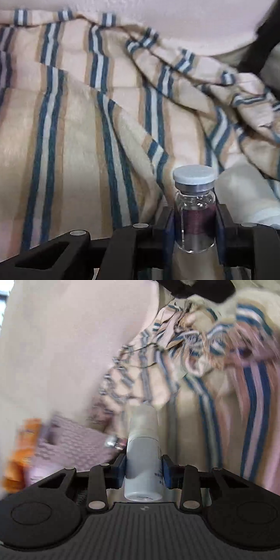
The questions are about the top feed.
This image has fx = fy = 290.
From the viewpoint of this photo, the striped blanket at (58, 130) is 24.7 centimeters away.
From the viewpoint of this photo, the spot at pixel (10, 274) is 6.8 centimeters away.
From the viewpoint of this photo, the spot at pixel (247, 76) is 35.2 centimeters away.
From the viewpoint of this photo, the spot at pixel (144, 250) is 9.4 centimeters away.
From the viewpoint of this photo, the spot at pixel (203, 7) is 37.2 centimeters away.
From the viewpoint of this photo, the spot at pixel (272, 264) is 6.8 centimeters away.
